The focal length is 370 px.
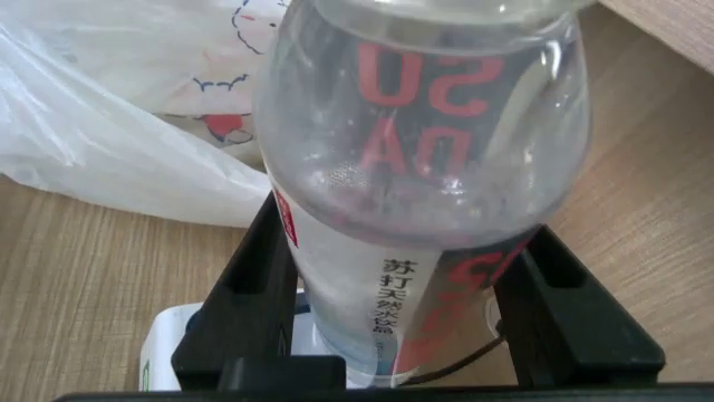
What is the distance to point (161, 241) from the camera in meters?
0.213

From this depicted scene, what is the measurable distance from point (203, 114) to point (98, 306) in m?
0.170

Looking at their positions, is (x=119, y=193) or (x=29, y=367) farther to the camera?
(x=119, y=193)

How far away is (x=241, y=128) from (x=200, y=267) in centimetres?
13.8

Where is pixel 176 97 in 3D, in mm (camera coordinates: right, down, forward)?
(-144, -83, 293)

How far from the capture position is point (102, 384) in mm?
159

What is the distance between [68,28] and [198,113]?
9.3cm

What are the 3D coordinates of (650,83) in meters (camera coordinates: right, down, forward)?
(0.187, -0.074, 0.230)

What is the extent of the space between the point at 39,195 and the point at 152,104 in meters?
0.113

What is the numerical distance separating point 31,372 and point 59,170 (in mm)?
113

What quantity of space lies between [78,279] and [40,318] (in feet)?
0.073

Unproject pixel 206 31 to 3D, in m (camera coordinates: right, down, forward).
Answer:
(-0.113, -0.128, 0.276)

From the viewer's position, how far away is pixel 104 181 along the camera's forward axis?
21.9 cm

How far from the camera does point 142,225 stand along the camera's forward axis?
0.213 metres

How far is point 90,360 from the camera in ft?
0.530

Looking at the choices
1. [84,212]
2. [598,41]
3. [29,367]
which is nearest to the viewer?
[29,367]

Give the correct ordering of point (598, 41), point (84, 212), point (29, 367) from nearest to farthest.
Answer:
point (29, 367)
point (84, 212)
point (598, 41)

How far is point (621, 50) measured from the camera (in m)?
0.243

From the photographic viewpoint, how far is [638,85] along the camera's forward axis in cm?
24.0

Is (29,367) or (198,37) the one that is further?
(198,37)

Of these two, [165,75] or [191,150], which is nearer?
[191,150]

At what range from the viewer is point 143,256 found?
202mm

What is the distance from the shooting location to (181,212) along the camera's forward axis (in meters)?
0.238
